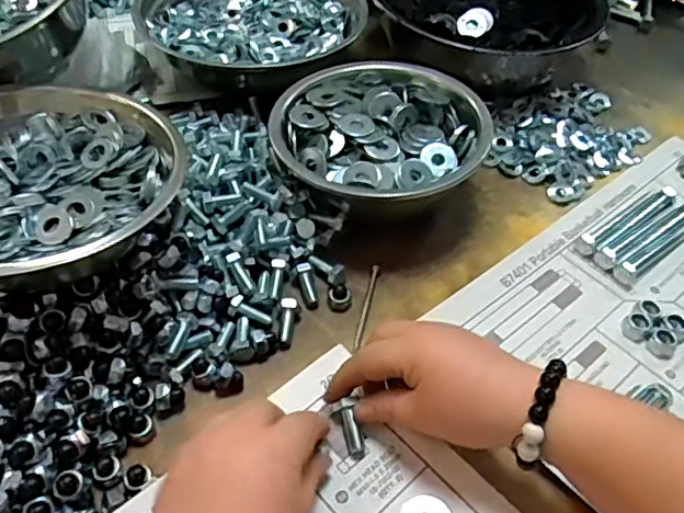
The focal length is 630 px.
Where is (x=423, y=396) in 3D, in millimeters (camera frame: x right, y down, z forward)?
(43, 73, 326)

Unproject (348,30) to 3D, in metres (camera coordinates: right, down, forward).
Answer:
(0.006, -0.233, 0.644)

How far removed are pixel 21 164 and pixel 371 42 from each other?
39.6cm

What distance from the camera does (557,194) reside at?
1.816ft

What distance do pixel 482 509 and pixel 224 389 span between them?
0.577 feet

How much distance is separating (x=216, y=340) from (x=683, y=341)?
0.331 m

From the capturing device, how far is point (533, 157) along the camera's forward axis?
1.906 ft

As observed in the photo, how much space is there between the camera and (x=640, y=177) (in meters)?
0.574

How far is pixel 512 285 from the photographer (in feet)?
1.568

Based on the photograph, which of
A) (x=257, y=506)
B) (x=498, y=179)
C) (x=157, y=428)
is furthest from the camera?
(x=498, y=179)

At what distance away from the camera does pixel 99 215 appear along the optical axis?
1.296 feet

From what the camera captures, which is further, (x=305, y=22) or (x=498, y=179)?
(x=305, y=22)

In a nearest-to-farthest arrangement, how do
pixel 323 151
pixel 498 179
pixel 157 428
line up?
1. pixel 157 428
2. pixel 323 151
3. pixel 498 179

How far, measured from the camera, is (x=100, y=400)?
379 millimetres

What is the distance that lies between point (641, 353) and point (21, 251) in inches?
16.25

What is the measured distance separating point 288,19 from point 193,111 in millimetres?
150

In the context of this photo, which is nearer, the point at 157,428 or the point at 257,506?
the point at 257,506

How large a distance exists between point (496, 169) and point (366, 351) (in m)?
0.289

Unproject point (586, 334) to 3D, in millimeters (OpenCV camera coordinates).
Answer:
(178, 57, 451)

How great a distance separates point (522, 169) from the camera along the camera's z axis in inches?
22.54

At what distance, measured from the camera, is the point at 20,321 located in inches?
14.41

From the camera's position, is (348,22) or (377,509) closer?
(377,509)

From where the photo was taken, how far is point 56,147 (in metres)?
0.424
